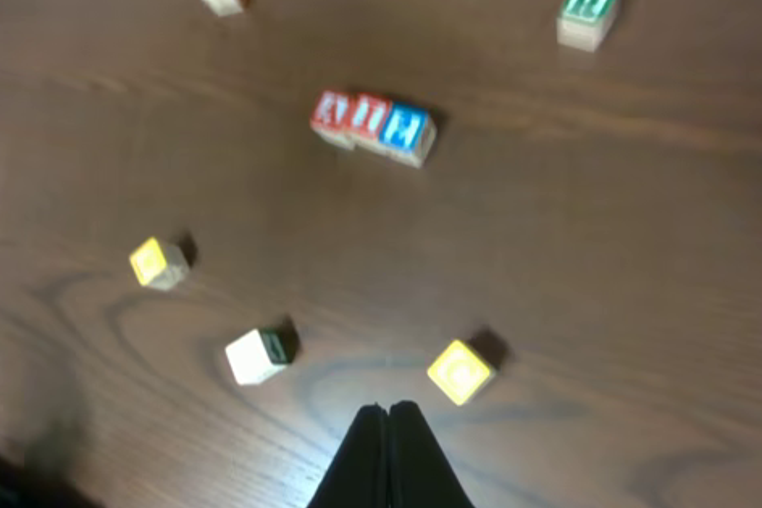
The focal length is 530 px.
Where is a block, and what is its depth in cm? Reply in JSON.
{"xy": [591, 2], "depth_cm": 35.7}
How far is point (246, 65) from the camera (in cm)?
49.0
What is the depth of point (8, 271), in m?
0.536
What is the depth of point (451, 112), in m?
0.407
